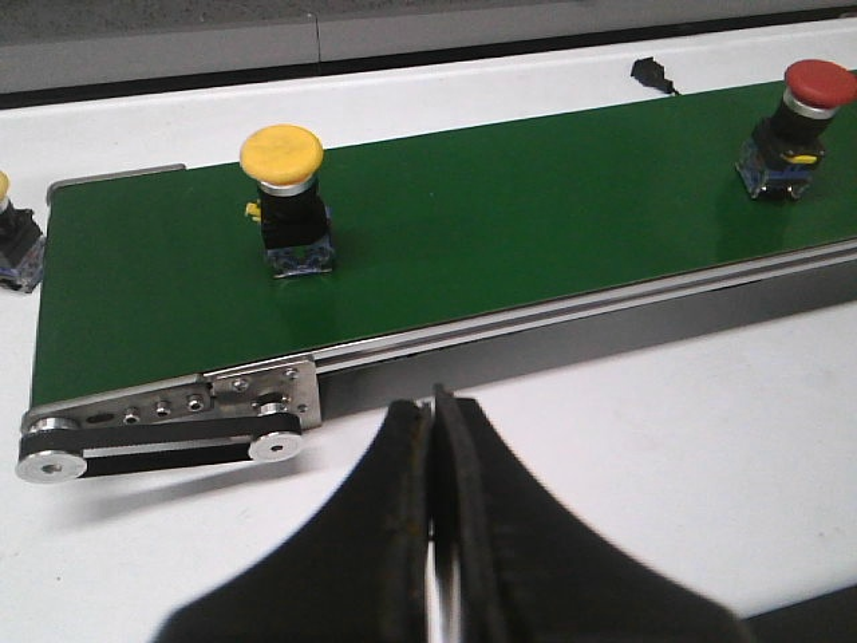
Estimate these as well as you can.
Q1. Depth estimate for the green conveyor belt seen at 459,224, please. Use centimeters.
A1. 38.8

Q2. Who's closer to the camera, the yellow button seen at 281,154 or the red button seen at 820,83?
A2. yellow button

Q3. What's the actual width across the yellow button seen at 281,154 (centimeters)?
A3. 3.6

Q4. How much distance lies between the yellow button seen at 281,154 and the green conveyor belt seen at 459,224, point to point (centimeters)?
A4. 12.5

